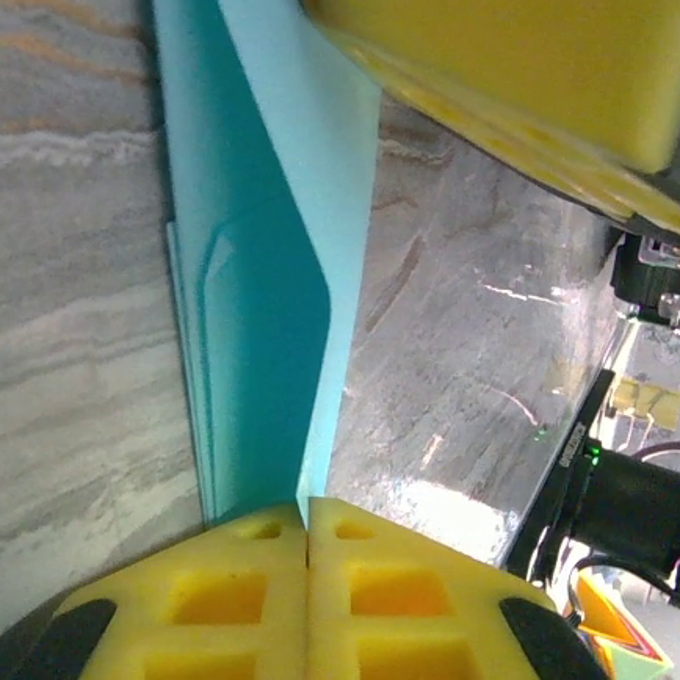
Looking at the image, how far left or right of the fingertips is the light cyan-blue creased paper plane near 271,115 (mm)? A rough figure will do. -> Something like 4 millimetres to the left.
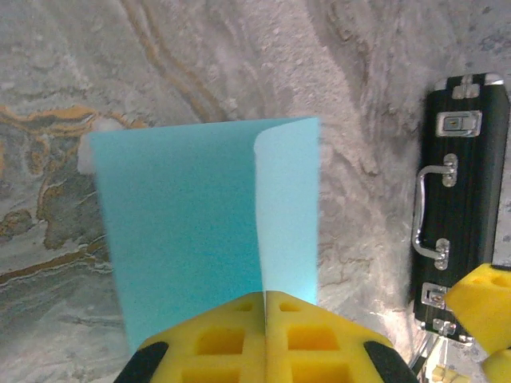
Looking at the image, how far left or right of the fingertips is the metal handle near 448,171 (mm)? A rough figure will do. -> Something like 198 millimetres to the right.
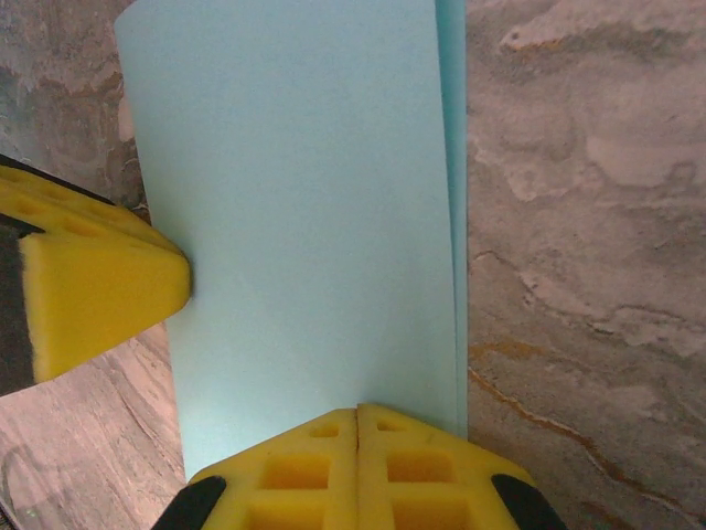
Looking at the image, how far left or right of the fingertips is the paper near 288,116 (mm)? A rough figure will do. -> Something like 15 millimetres to the left.
